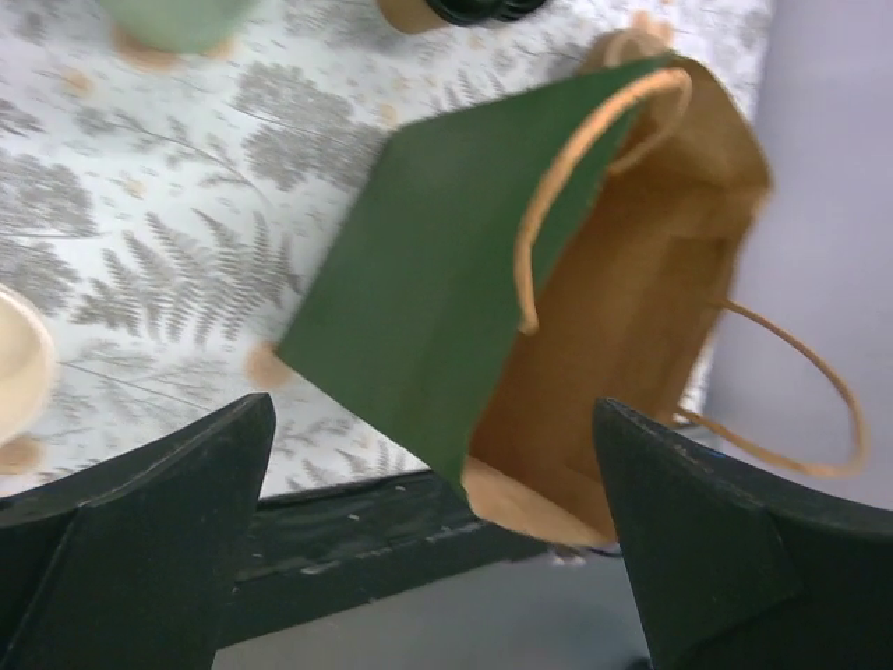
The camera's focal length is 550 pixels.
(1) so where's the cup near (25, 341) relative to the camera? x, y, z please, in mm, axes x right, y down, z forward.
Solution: -247, 1, 326
